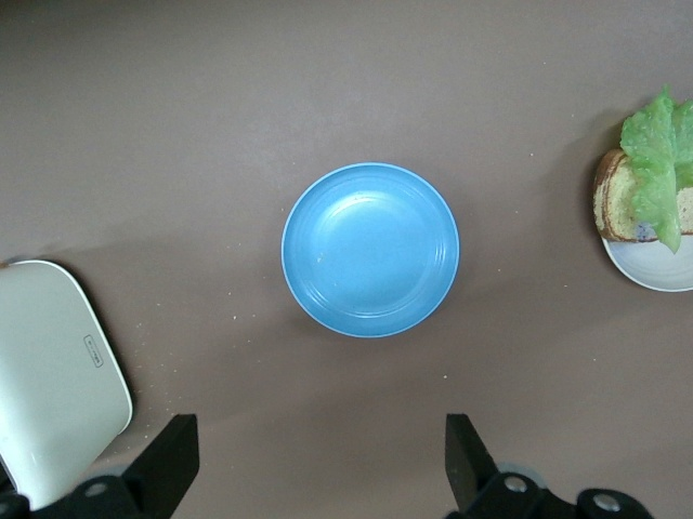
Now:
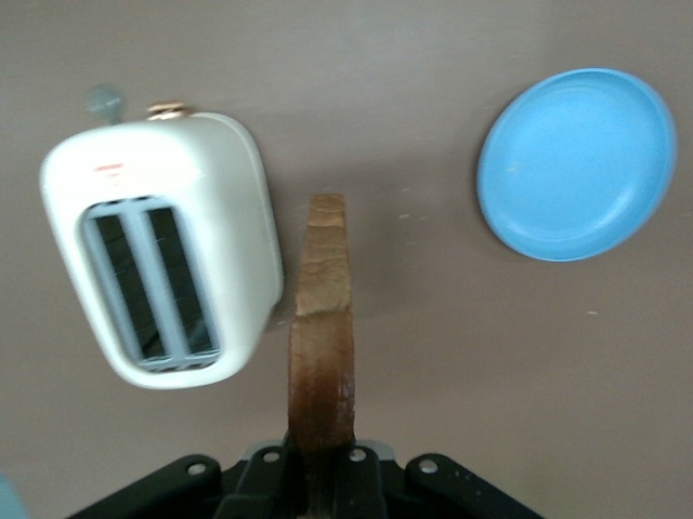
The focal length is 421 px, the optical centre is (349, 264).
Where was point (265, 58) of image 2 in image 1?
[77, 203]
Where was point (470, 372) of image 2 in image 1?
[344, 454]
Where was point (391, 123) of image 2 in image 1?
[201, 238]
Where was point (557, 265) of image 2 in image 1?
[394, 336]
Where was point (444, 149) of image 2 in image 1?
[254, 251]
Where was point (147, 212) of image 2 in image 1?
out of view
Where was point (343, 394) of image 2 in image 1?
moved
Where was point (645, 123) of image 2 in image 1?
[425, 199]
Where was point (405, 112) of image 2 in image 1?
[210, 226]
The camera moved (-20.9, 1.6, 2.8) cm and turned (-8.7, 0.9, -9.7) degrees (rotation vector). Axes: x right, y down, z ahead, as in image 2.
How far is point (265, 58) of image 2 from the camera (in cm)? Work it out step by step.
Same point in image 1: (77, 203)
Lens distortion: small
With the camera's turn undone = (77, 203) rotated by (8.7, -0.9, 9.7) degrees = (76, 86)
Parallax in x = 76 - 265 = -189 px
Pixels from centre = 76 - 349 = -273 px
Depth = (focal length · move right - pixels from centre · move ahead) / parallax = (421 · (-20.9) - (-273) · 2.8) / (-189) = (-8798.9 - (-764.4)) / (-189) = -8034.5 / (-189) = 42.5 cm
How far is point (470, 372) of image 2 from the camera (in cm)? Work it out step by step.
Same point in image 1: (344, 454)
Lens distortion: small
With the camera's turn undone = (344, 454) rotated by (8.7, -0.9, 9.7) degrees = (313, 378)
Parallax in x = 313 - 470 = -157 px
Pixels from centre = 313 - 349 = -36 px
Depth = (focal length · move right - pixels from centre · move ahead) / parallax = (421 · (-20.9) - (-36) · 2.8) / (-157) = (-8798.9 - (-100.8)) / (-157) = -8698.1 / (-157) = 55.4 cm
